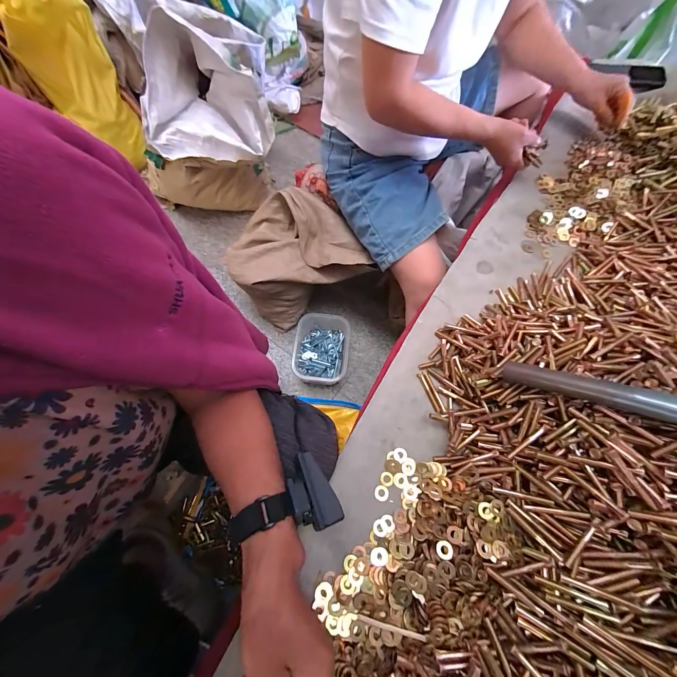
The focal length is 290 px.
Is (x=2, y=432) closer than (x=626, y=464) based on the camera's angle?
Yes

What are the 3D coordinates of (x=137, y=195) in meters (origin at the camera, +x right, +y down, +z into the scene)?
(-0.127, -0.091, 0.186)

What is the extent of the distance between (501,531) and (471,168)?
81.3 centimetres

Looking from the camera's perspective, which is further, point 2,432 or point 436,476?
point 436,476

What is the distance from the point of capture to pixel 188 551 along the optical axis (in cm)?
66.5

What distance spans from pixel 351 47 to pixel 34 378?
0.643 m

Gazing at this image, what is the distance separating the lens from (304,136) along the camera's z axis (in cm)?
126.4

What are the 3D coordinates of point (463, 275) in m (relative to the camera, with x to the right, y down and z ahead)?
(0.209, -0.106, 0.488)

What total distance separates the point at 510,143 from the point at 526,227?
0.493 feet

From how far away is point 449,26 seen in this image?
44.1cm

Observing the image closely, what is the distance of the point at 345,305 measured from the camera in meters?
0.954

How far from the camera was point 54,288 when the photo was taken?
0.466 feet

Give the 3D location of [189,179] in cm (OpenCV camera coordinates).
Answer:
(-45.2, -48.3, 88.6)

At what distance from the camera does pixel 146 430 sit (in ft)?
0.857

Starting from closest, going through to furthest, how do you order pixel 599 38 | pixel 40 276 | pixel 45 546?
1. pixel 40 276
2. pixel 45 546
3. pixel 599 38

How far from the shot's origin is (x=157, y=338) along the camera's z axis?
0.192 metres

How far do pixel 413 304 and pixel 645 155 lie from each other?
1.757ft

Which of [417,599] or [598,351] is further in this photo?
[598,351]

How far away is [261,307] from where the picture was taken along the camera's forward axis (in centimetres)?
85.7

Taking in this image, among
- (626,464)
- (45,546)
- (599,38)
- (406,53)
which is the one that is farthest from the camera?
(599,38)

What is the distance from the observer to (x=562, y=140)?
639mm

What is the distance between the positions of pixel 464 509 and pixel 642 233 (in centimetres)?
55.5

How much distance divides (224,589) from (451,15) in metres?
1.116
